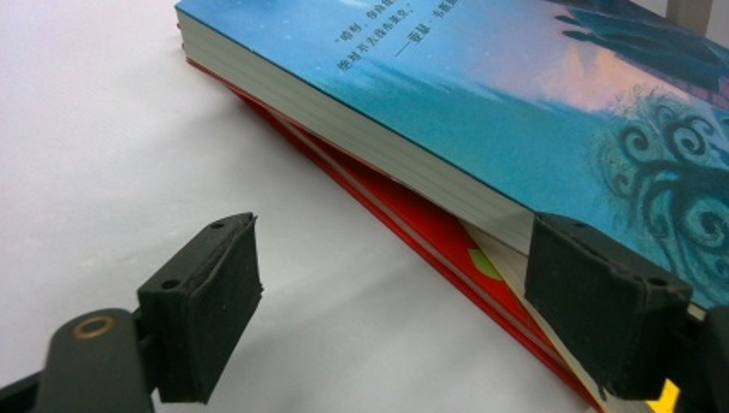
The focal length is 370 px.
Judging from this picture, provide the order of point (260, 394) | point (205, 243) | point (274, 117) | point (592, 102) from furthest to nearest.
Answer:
point (274, 117) > point (592, 102) > point (260, 394) > point (205, 243)

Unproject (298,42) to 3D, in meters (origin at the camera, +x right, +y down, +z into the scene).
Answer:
(-0.021, -0.053, 0.119)

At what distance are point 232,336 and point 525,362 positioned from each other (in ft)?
0.325

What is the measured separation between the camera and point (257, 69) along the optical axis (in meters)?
0.119

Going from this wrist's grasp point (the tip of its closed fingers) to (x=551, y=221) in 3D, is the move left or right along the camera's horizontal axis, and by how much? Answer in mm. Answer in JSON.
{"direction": "right", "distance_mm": 32}

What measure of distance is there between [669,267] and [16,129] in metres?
0.217

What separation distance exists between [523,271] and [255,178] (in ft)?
0.333

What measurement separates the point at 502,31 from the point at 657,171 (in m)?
0.074

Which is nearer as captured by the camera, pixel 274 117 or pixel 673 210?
pixel 673 210

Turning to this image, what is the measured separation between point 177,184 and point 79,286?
0.145 feet

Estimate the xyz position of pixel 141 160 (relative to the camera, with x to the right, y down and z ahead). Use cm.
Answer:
(-8.4, -1.7, 14.0)

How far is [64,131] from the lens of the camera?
140mm

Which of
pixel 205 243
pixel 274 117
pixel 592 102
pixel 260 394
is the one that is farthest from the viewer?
pixel 274 117

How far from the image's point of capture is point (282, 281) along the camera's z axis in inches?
4.94

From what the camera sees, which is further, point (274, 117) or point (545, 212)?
point (274, 117)

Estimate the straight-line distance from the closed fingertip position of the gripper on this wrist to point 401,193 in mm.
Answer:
28

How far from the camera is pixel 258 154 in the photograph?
0.494 feet

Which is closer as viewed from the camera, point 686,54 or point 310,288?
point 310,288

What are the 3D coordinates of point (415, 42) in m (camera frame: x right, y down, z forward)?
(0.017, -0.057, 0.129)

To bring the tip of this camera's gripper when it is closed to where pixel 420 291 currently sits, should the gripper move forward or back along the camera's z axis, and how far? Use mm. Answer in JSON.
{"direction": "forward", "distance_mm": 19}

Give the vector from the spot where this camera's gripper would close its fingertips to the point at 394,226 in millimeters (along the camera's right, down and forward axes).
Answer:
(2, 0, 27)

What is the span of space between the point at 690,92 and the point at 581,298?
13.0cm

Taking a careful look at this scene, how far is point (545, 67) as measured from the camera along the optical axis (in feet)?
0.445

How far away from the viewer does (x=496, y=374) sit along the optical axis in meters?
0.122

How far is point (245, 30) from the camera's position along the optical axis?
118 mm

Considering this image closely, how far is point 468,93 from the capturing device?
0.393 ft

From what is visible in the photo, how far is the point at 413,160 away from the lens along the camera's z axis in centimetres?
11.0
